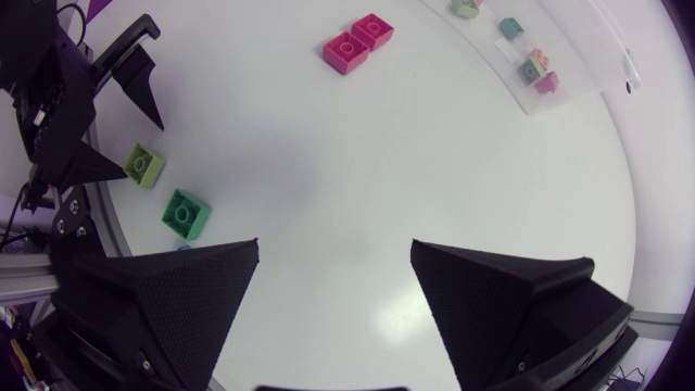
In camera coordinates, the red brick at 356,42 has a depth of 210 millimeters.
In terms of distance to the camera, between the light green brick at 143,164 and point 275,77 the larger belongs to point 275,77.
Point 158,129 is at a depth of 200 millimeters.
